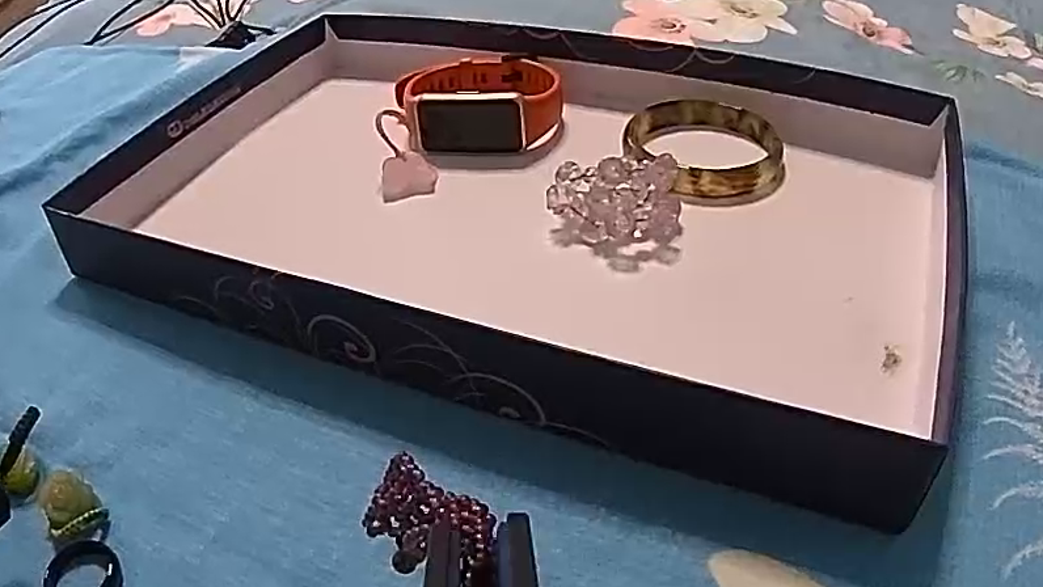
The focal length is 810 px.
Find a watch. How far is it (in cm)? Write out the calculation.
Position in the image: (477, 106)
Endpoints: (398, 106), (562, 106)
Size in the image = 562 - 398 = 164 px
Physical size ≈ 6.4 cm
Distance from the camera = focal length × physical size / size in the image = 810 × 6.4 / 164 = 31.6 cm
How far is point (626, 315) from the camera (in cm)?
23.4
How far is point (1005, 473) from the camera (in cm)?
17.4
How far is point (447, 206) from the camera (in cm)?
28.7
